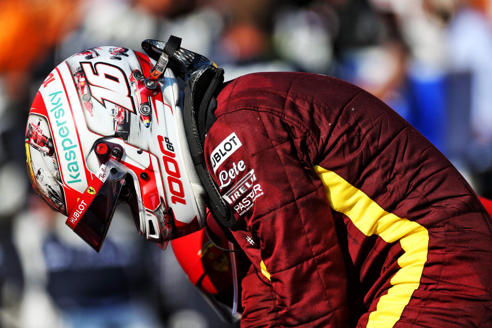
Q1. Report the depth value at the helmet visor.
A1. 1.006 m.

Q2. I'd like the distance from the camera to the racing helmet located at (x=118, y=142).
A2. 0.987 m.

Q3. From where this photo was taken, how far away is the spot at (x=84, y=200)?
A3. 1.001 m.

